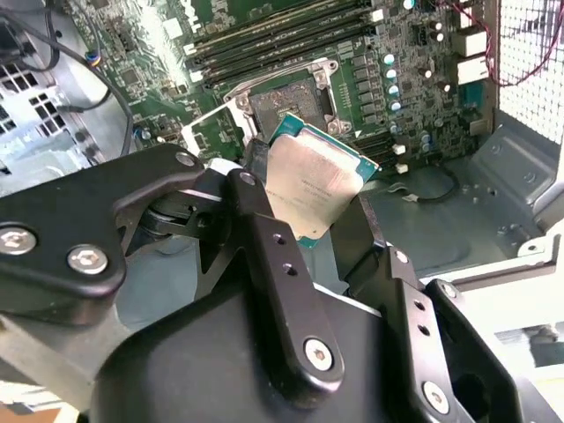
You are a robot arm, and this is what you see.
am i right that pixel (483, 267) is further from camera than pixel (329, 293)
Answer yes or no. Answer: Yes
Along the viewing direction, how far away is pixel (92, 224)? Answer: Close to 0.068m.
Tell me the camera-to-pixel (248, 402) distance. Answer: Close to 0.056m.
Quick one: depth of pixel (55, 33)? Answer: Somewhere near 0.296m.
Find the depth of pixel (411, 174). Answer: It's 0.343m away.
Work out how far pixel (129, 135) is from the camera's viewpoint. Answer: It's about 0.299m away.
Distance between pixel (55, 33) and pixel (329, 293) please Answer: Roughly 0.337m in a straight line.
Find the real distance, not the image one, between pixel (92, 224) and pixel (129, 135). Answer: The distance is about 0.257m.
